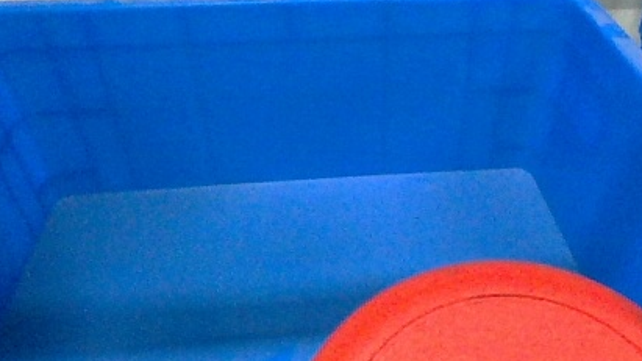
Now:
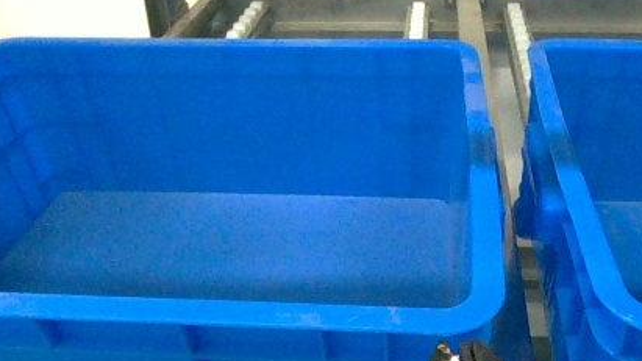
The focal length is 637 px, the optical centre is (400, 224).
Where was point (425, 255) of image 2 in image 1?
[532, 233]
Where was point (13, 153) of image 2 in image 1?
[4, 158]
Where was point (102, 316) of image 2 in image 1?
out of view
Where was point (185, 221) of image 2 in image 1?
[237, 221]
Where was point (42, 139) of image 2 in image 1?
[35, 136]
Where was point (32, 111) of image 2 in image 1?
[20, 101]
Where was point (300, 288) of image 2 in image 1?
hidden
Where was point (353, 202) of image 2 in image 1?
[428, 179]
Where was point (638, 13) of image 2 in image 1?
out of view
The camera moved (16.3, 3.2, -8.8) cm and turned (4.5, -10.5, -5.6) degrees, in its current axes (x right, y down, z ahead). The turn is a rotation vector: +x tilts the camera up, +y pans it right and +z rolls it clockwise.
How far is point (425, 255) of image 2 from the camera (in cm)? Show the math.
Same point in image 1: (532, 233)
Lens distortion: small
Corrected for the turn = (532, 233) rotated by (-4.5, 10.5, 5.6) degrees = (657, 305)
Parallax in x = 657 − 425 = 232 px
Pixels from centre = 657 − 400 = 257 px
Depth = (focal length × move right − pixels from centre × move ahead) ÷ parallax = (637 × 16.3 − 257 × (-8.8)) ÷ 232 = (10383.1 − (-2261.6)) ÷ 232 = 12644.7 ÷ 232 = 54.5 cm
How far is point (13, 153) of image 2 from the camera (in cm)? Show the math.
Same point in image 1: (4, 158)
Lens distortion: small
Corrected for the turn = (4, 158) rotated by (-4.5, 10.5, 5.6) degrees = (158, 183)
Parallax in x = 158 − 13 = 145 px
Pixels from centre = 158 − 400 = -242 px
Depth = (focal length × move right − pixels from centre × move ahead) ÷ parallax = (637 × 16.3 − (-242) × (-8.8)) ÷ 145 = (10383.1 − 2129.6) ÷ 145 = 8253.5 ÷ 145 = 56.9 cm
